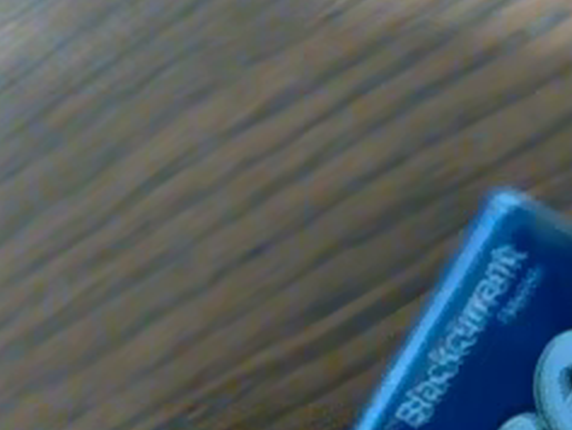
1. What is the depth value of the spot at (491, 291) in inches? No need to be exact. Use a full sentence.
Looking through the camera, the spot at (491, 291) is about 3 in away.
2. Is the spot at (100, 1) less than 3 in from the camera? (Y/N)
N
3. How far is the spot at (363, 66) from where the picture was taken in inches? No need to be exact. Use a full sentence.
The camera depth at the spot at (363, 66) is 4 in.
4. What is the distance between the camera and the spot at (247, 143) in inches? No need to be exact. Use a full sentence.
The camera is separated from the spot at (247, 143) by 4 in.
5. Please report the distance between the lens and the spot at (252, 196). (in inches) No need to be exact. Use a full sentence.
The camera sees the spot at (252, 196) at a depth of 4 in.
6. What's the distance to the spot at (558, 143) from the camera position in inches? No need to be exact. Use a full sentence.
In camera coordinates, the spot at (558, 143) has a depth of 4 in.
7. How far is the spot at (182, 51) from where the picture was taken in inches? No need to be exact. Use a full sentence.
The depth of the spot at (182, 51) is 4 in.
